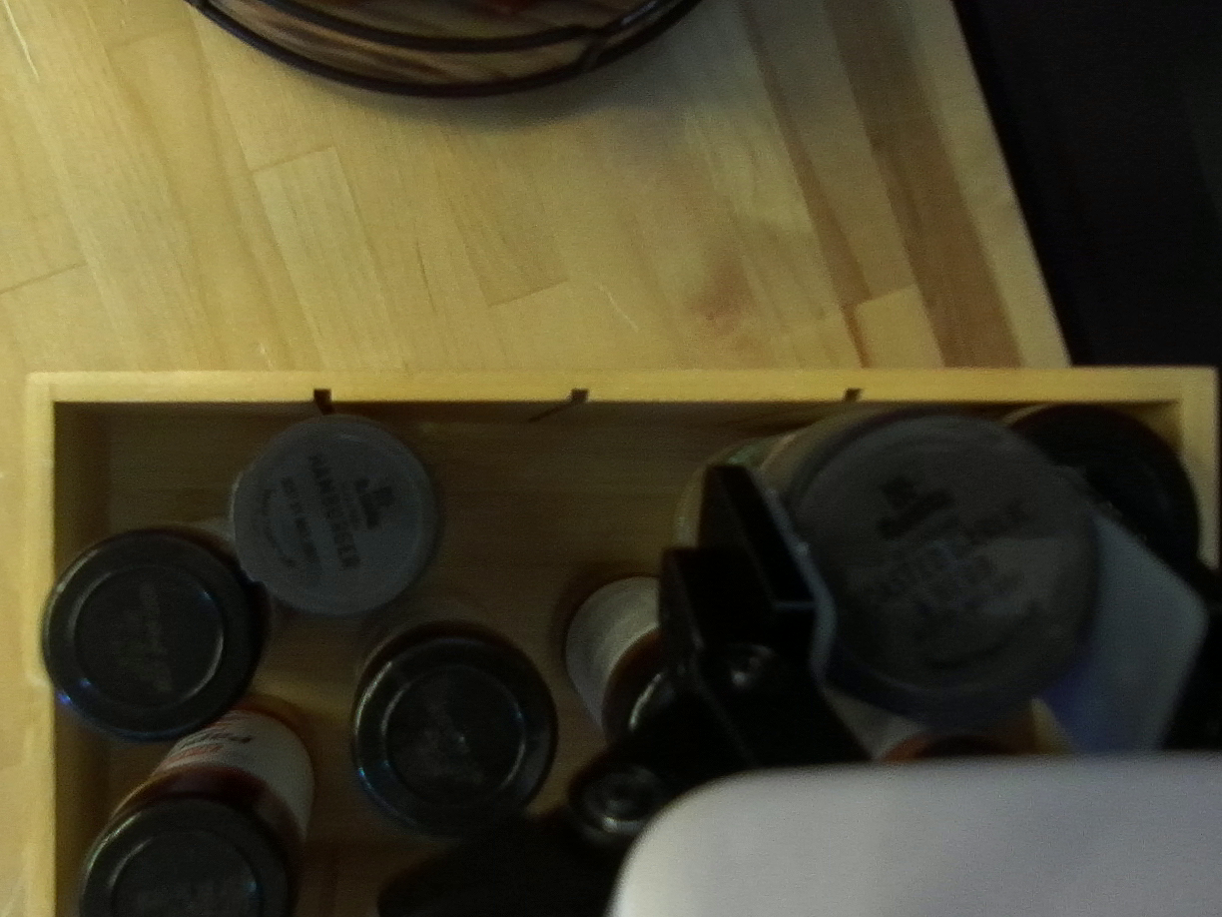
The black-capped jar at (160,612) measures 4.3 cm across.
The range from the camera to the black-lidded spice jar at (193,863) is 21.2 cm.
